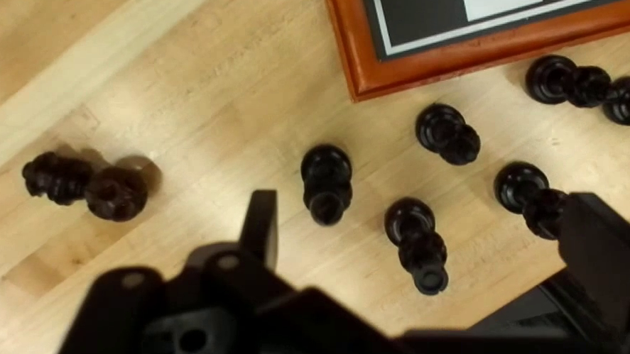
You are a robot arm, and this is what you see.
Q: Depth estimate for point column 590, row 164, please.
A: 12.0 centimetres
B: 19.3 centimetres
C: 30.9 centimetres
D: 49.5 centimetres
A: C
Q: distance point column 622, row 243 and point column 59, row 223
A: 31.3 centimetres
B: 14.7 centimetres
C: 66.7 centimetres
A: A
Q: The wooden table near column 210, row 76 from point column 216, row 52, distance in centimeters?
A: 1.5 centimetres
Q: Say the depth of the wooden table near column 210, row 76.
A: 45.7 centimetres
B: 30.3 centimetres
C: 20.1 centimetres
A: B
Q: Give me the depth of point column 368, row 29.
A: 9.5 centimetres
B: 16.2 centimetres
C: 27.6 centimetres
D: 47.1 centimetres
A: C
